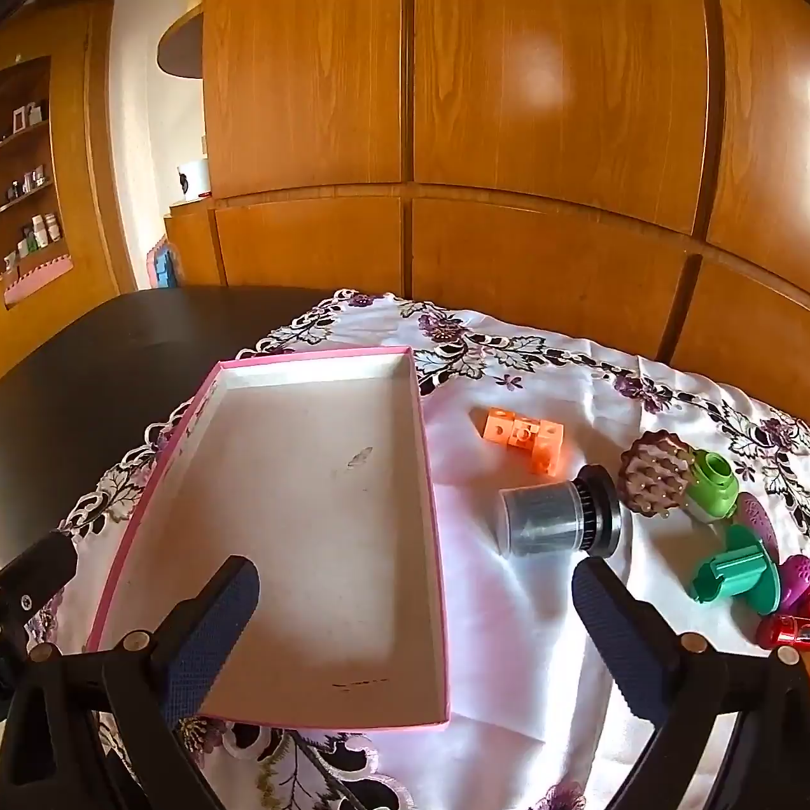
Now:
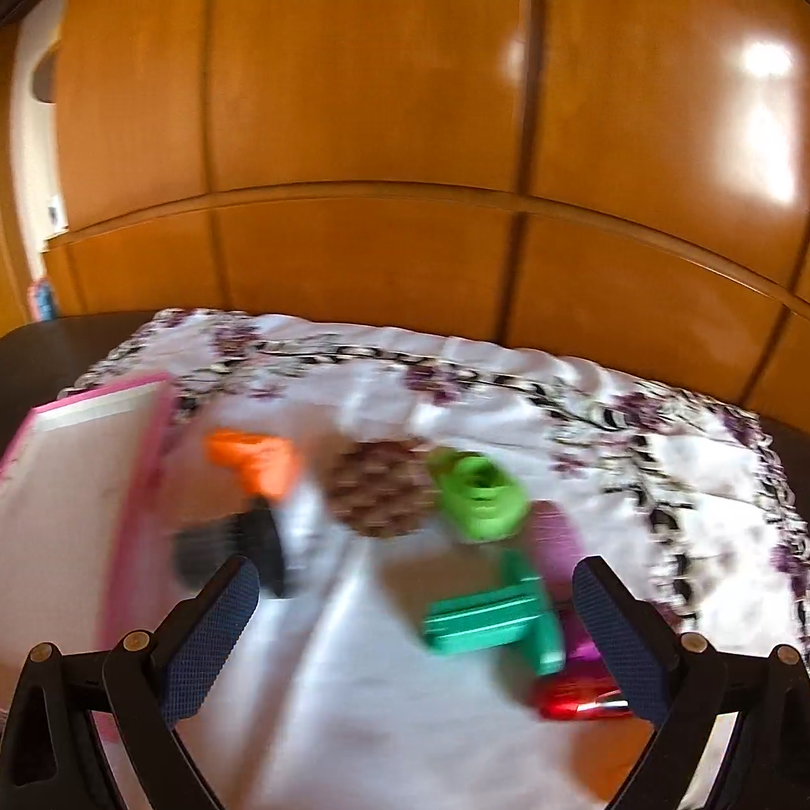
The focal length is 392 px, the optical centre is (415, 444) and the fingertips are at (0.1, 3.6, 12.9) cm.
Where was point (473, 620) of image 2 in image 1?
[738, 568]
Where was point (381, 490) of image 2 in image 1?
[663, 472]
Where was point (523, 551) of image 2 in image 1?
[746, 525]
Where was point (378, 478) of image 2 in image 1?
[662, 462]
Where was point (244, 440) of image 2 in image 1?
[522, 420]
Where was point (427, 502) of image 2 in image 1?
[689, 484]
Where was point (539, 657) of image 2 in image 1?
[767, 599]
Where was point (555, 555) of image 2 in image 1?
[764, 529]
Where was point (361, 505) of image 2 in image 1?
[650, 483]
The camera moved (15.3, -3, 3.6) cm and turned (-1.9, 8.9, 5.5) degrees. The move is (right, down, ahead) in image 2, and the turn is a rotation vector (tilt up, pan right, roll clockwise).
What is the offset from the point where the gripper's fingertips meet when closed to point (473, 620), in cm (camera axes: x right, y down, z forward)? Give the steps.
Match in image 1: (738, 568)
Lens distortion: too large to triangulate
Depth by eye: about 17.1 cm
Right of the camera: about 2.8 cm
Down from the camera: about 8.4 cm
Offset = (right, down, depth) - fingertips = (2.8, 8.4, 17.1) - (0.1, 3.6, 12.9) = (2.7, 4.8, 4.2) cm
If I closed now, would that point be between the fingertips? no
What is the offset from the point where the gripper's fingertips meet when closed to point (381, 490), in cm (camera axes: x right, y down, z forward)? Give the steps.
Match in image 1: (663, 472)
Lens distortion: too large to triangulate
Depth by eye: about 21.8 cm
Right of the camera = (x - centre x) * depth / focal length = (381 - 415) * 21.8 / 392 = -1.9 cm
Down from the camera = (y - centre y) * depth / focal length = (490 - 444) * 21.8 / 392 = 2.6 cm
Offset = (right, down, depth) - fingertips = (-1.9, 2.6, 21.8) - (0.1, 3.6, 12.9) = (-2.0, -1.0, 8.9) cm
If I closed now, would that point be between the fingertips? no
